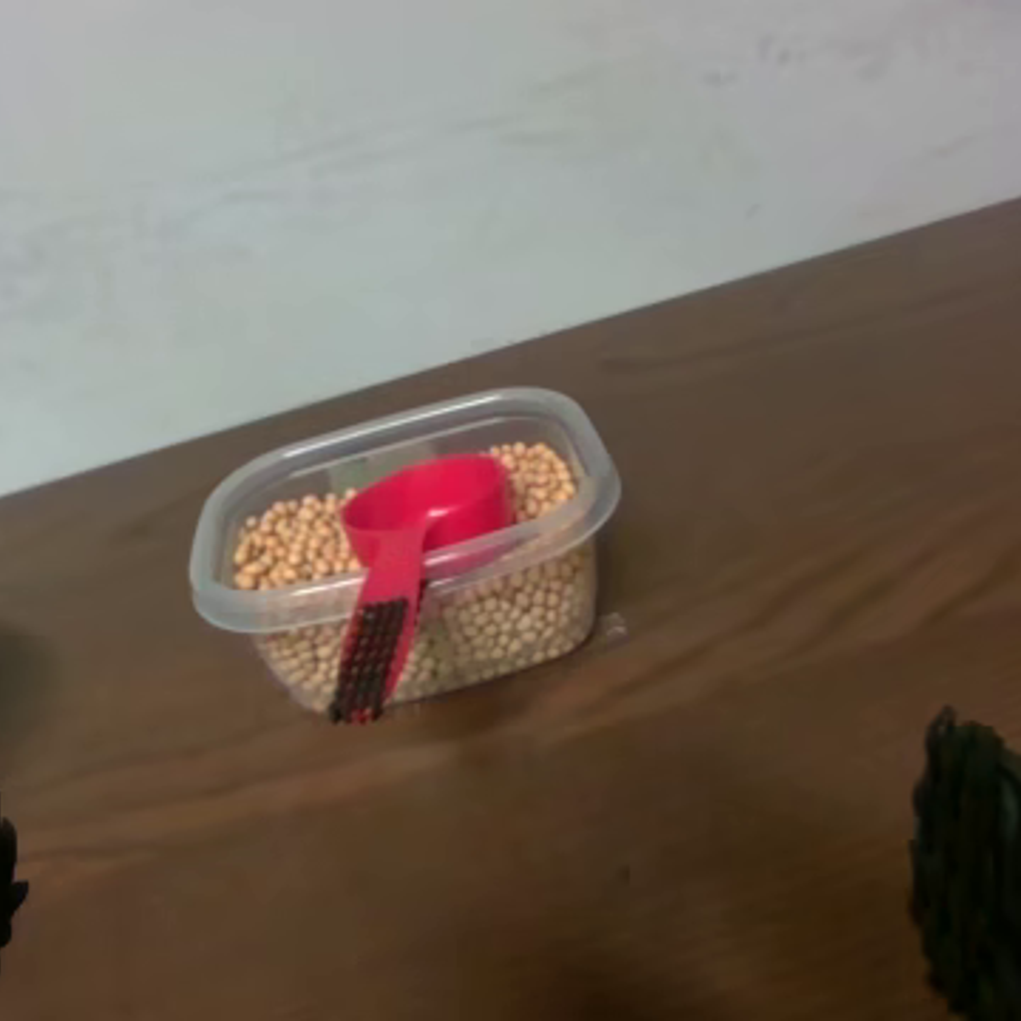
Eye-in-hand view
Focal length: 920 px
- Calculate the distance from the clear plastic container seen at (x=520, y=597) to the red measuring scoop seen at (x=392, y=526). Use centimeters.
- 5.8 cm
